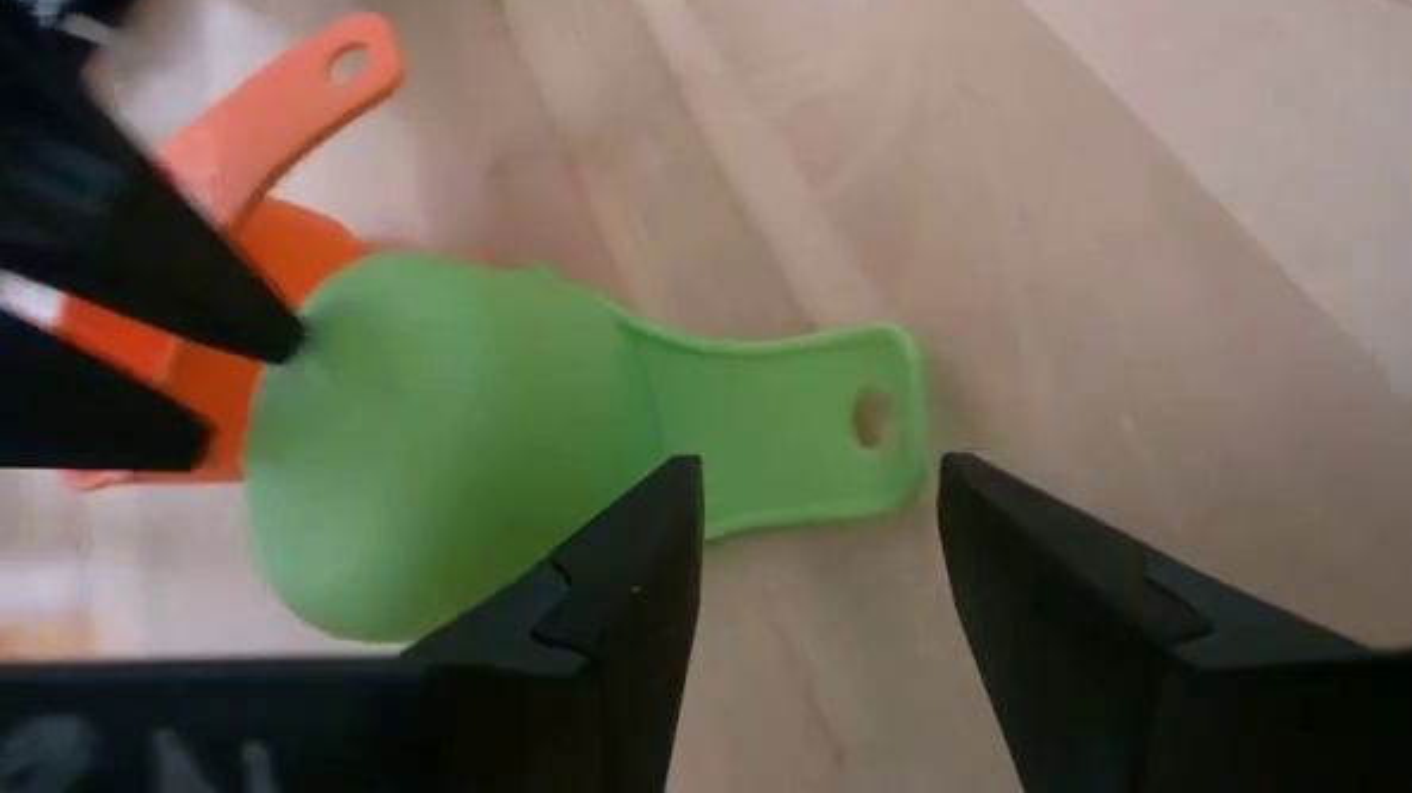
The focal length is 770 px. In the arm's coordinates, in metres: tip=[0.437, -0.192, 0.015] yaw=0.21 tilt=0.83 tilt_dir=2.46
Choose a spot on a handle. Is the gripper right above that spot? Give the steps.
Handle: pixel (796, 410)
Where the gripper would land: (893, 501)
Offset right in the image ≈ -0.018 m
Offset up in the image ≈ 0.017 m
Image right, in the arm's axes = (cos(yaw), sin(yaw)) = (cos(0.21), sin(0.21)) = (0.978, 0.208)
Image up, in the arm's axes = (-sin(yaw), cos(yaw)) = (-0.208, 0.978)
Move = offset right × image right + offset up × image up = -0.018 × (0.978, 0.208) + 0.017 × (-0.208, 0.978) = (-0.021, 0.013) m
Goal = tip + move = (0.437, -0.192) + (-0.021, 0.013) = (0.416, -0.179) m
Distance to move = √((-0.021)² + 0.013²) = 0.025 m
Lined up (within 0.02 m)? 0.025 ≥ 0.02, so no
